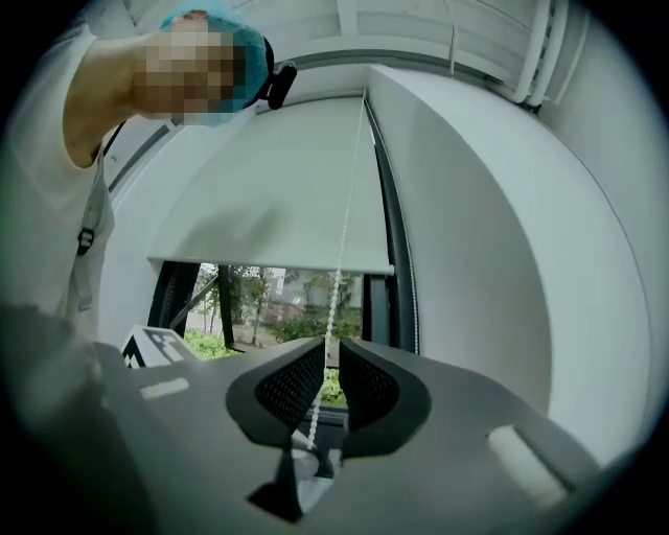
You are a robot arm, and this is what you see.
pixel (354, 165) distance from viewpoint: 0.44 m.
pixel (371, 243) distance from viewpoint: 0.35 m.
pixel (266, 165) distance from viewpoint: 0.46 m.
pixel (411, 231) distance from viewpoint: 0.31 m.
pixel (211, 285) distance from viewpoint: 0.58 m.
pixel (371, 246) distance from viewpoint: 0.35 m.
